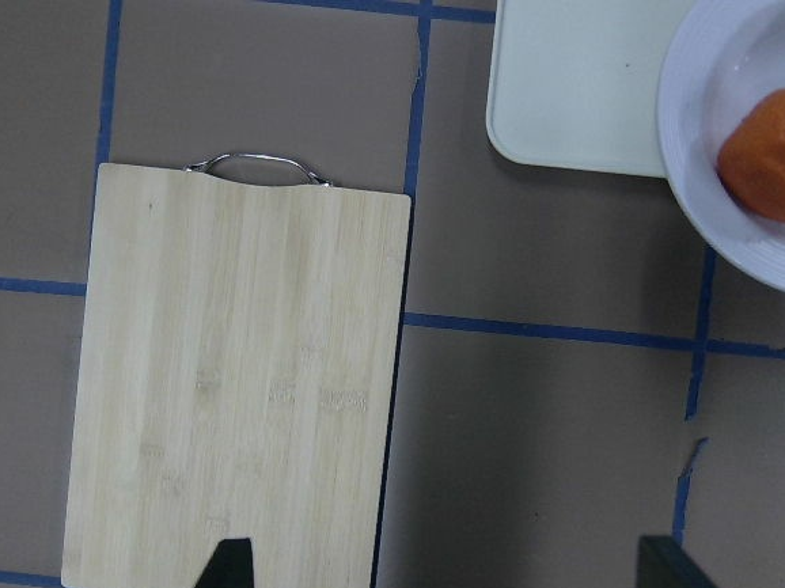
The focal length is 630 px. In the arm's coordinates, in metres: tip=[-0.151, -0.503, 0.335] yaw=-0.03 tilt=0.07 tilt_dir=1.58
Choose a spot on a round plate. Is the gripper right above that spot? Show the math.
Round plate: pixel (742, 50)
Going straight down, the gripper lands at: (408, 386)
Gap right in the picture: about 0.220 m
Gap up in the picture: about 0.229 m
Picture right, in the arm's axes = (cos(yaw), sin(yaw)) = (cos(-0.03), sin(-0.03)) = (1.000, -0.030)
Picture up, in the arm's axes = (-sin(yaw), cos(yaw)) = (0.030, 1.000)
Move = gap right * picture right + gap up * picture up = 0.220 * (1.000, -0.030) + 0.229 * (0.030, 1.000) = (0.227, 0.222) m
New position = tip + move = (-0.151, -0.503) + (0.227, 0.222) = (0.076, -0.281) m
Distance to move = sqrt(0.227^2 + 0.222^2) = 0.318 m
Lined up (within 0.02 m)? 0.318 >= 0.02, so no
